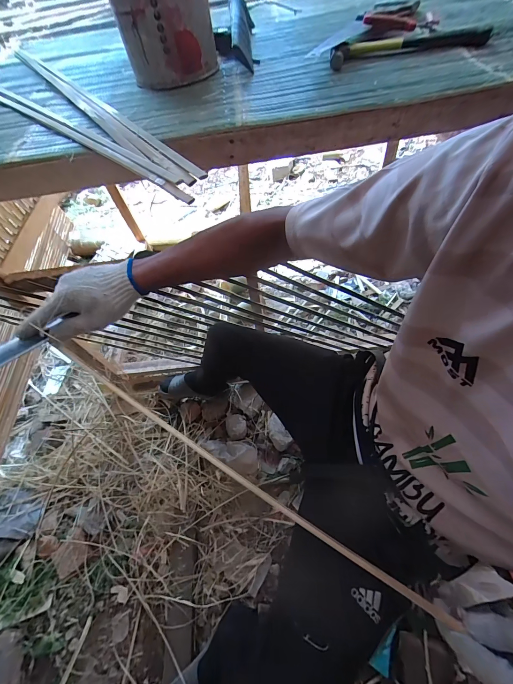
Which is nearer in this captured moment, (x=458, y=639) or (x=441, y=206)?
(x=441, y=206)

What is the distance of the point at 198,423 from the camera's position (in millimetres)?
1016

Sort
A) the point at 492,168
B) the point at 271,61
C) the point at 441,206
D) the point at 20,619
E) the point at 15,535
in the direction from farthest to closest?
the point at 15,535, the point at 20,619, the point at 271,61, the point at 441,206, the point at 492,168

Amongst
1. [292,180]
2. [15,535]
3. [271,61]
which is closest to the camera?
[271,61]

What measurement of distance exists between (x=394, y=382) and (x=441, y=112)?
432mm

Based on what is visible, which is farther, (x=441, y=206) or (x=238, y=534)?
(x=238, y=534)

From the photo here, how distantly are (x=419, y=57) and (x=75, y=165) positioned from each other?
2.020ft

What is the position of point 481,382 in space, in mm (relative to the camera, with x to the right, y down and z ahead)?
(195, 35, 255)

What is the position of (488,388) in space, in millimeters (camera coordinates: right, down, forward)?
(196, 39, 249)

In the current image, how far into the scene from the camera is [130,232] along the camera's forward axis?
1.425 m

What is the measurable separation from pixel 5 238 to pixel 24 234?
0.738 m

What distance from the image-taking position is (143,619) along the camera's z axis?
29.50 inches

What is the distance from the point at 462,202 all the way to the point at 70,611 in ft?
3.798

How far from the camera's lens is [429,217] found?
0.757 feet

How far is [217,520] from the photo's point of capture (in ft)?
2.774

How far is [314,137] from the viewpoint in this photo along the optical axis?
456mm

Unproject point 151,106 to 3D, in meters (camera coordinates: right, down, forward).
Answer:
(-0.190, -0.424, 0.531)

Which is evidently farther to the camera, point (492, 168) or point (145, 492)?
point (145, 492)

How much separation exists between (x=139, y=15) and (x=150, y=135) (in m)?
0.219

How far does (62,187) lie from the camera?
1.677 feet

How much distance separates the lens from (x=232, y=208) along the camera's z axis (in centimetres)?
164.7

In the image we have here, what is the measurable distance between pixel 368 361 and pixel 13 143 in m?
0.744

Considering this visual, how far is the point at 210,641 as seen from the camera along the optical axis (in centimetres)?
70.0
